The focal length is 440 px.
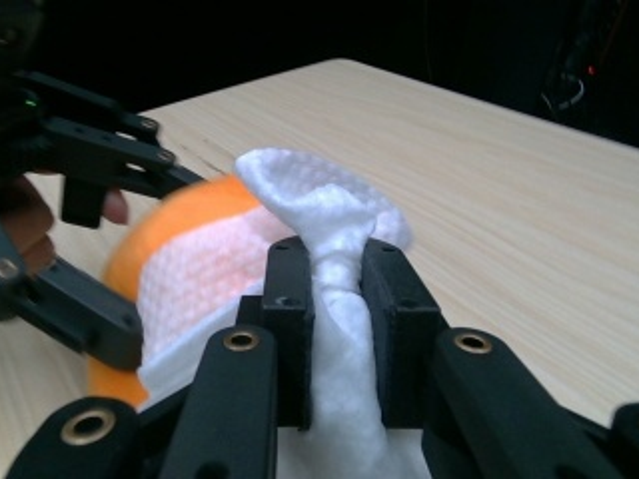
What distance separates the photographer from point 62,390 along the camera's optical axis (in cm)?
21.7

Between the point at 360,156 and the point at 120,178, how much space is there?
28.5cm

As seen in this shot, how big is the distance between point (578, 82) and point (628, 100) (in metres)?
0.182

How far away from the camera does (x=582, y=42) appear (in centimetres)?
168.1

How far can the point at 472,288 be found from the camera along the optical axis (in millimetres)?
288

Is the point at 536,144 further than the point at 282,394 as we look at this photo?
Yes

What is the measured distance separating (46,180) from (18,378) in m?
0.220

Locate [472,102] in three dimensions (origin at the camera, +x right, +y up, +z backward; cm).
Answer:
(18.5, 16.7, -54.3)

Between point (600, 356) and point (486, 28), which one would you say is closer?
point (600, 356)

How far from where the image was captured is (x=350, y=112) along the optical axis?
0.511 metres

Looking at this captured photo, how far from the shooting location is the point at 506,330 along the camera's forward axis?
10.27 inches

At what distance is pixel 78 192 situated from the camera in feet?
0.617

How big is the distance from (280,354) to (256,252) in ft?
0.140

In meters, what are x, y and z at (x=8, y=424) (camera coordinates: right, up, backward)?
(-0.153, -0.091, -0.202)

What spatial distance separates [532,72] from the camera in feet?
5.116

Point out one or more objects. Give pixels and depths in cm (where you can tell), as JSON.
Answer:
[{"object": "toy", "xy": [194, 214]}, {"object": "bunched white wipe", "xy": [334, 214], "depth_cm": 10.3}]

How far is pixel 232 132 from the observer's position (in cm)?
46.4

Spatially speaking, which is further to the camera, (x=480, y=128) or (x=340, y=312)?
(x=480, y=128)
